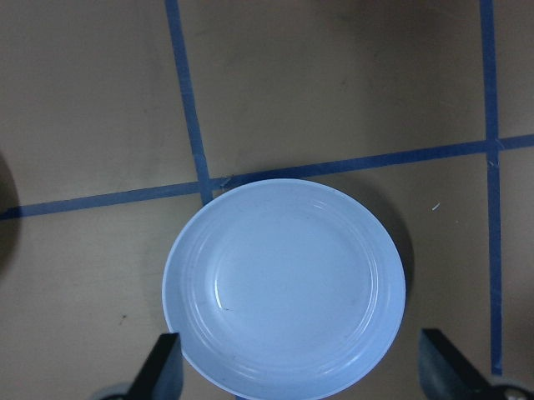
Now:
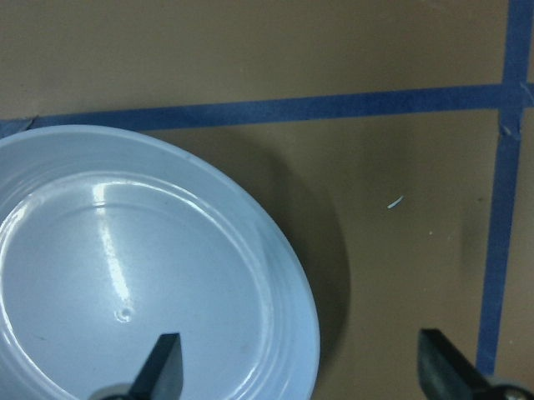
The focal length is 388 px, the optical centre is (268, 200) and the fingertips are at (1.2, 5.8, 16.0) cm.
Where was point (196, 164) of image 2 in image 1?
[337, 194]
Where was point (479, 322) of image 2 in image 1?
[489, 271]
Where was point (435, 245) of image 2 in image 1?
[460, 228]
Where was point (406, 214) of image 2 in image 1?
[442, 212]
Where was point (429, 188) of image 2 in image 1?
[453, 197]
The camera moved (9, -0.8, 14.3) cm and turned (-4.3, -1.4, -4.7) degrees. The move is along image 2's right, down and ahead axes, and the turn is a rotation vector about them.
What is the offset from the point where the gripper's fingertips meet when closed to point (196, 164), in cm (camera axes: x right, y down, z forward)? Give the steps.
Same point in image 1: (337, 194)
Lens distortion: small
Corrected for the turn = (337, 194) rotated by (4.3, 1.4, 4.7) degrees = (349, 171)
Parallax in x = 349 - 196 = 153 px
Pixels from centre = 349 - 268 = 81 px
Depth = (focal length · move right - pixels from centre · move ahead) / parallax = (388 · 9 - 81 · 14.3) / 153 = (3492 - 1158.3) / 153 = 2333.7 / 153 = 15.3 cm
Right of the camera = (x - centre x) · depth / focal length = (196 - 268) · 15.3 / 388 = -2.8 cm
Down from the camera = (y - centre y) · depth / focal length = (164 - 200) · 15.3 / 388 = -1.4 cm
Offset = (right, down, depth) - fingertips = (-2.8, -1.4, 15.3) - (1.2, 5.8, 16.0) = (-4.0, -7.2, -0.7) cm
Is that point where the fingertips would close? no
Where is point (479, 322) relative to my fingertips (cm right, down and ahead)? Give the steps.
Same point in image 1: (489, 271)
Lens distortion: small
Corrected for the turn = (489, 271) rotated by (4.3, 1.4, 4.7) degrees = (493, 260)
Parallax in y = 260 - 322 = -62 px
Pixels from centre = 260 - 200 = 60 px
Depth = (focal length · move down - pixels from centre · move ahead) / parallax = (388 · (-0.8) - 60 · 14.3) / (-62) = (-310.4 - 858) / (-62) = -1168.4 / (-62) = 18.8 cm
Right of the camera = (x - centre x) · depth / focal length = (479 - 268) · 18.8 / 388 = 10.2 cm
Down from the camera = (y - centre y) · depth / focal length = (322 - 200) · 18.8 / 388 = 5.9 cm
Offset = (right, down, depth) - fingertips = (10.2, 5.9, 18.8) - (1.2, 5.8, 16.0) = (9.0, 0.1, 2.8) cm
Is that point where the fingertips would close? no
